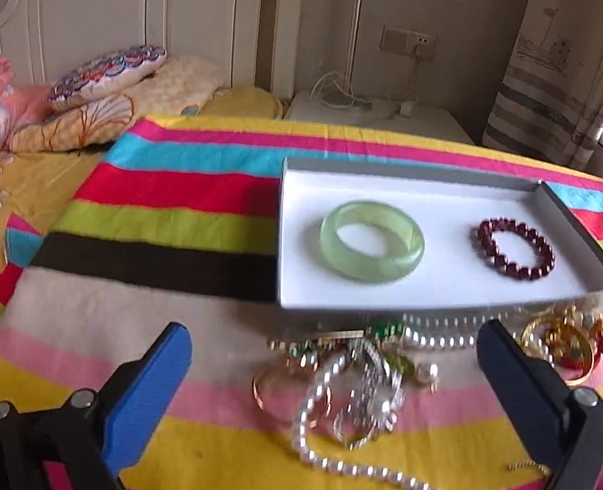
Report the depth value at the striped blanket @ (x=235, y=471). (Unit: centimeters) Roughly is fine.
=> about 14 centimeters
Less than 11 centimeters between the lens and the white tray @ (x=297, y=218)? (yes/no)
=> no
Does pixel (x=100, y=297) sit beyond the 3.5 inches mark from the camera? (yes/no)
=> yes
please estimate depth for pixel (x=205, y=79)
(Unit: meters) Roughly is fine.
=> about 0.89 meters
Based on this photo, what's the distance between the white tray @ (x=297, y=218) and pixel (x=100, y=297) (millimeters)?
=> about 164 millimeters
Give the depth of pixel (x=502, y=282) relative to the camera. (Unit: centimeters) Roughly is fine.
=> about 24 centimeters
